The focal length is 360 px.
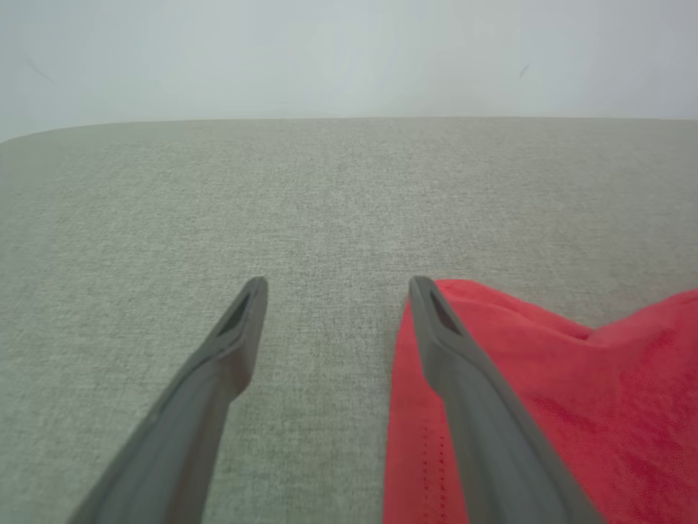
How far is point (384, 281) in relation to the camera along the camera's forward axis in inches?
6.27

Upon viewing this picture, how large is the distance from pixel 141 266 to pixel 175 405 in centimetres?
12.3

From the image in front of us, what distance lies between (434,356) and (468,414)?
1.6 centimetres

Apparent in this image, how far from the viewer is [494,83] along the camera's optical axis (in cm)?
43.7

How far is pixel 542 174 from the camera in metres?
0.228

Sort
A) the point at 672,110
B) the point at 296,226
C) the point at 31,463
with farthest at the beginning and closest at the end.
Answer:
the point at 672,110
the point at 296,226
the point at 31,463

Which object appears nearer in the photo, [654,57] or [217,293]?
[217,293]

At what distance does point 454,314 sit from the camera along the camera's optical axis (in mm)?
91

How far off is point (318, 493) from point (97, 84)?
49.8 centimetres

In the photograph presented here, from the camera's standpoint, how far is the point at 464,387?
2.89 inches

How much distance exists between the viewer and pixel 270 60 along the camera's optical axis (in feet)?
1.313

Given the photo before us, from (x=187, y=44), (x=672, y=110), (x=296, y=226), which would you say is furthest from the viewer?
(x=672, y=110)

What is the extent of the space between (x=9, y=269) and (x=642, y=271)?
0.309 meters

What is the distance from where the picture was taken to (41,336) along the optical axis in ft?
0.452

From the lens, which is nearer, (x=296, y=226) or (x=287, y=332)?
(x=287, y=332)

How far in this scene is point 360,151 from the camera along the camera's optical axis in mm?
251

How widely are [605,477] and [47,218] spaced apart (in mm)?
285

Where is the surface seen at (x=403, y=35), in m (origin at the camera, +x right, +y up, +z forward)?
(0.060, 0.250, 0.396)

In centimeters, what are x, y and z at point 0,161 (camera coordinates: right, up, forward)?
(-27.0, 7.8, 25.4)

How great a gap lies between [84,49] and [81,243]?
1.107ft

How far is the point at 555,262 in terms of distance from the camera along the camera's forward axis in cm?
17.0

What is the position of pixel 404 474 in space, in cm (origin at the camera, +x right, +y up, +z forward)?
(1.8, -6.7, 10.7)

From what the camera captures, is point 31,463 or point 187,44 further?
point 187,44
